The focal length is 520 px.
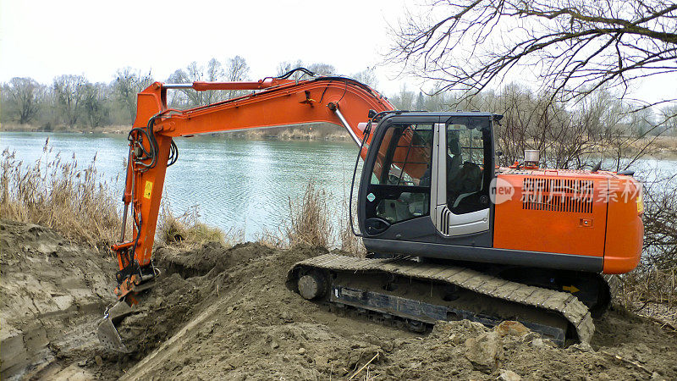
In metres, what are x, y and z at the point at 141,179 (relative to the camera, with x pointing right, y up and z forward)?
(-2.18, 0.12, 5.72)

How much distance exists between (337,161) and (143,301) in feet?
35.5

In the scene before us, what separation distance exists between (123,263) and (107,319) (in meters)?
0.69

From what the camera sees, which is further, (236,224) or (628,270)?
(236,224)

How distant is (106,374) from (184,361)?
1549 mm

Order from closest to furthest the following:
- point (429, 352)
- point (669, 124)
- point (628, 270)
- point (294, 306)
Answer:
point (429, 352), point (628, 270), point (294, 306), point (669, 124)

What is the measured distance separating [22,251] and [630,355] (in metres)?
6.68

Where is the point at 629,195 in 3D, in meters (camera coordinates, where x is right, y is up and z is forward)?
(2.27, -0.04, 4.03)

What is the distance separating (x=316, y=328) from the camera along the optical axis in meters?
4.28

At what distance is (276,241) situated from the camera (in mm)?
8992

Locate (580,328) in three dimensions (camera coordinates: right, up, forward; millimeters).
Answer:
(1740, -987, 3701)

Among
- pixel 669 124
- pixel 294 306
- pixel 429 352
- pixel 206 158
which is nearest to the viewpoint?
pixel 429 352

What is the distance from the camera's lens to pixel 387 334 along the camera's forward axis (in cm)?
448

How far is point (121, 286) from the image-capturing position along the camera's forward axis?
571 centimetres

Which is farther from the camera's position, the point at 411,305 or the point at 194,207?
the point at 194,207

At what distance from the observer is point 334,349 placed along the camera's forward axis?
12.1 ft

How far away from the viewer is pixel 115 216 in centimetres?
903

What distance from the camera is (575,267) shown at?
4.14 m

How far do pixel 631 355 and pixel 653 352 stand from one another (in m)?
0.59

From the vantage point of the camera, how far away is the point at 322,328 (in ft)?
14.3

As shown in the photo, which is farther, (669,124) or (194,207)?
(194,207)

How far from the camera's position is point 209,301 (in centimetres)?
558

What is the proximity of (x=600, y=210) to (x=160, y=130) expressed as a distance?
439 centimetres
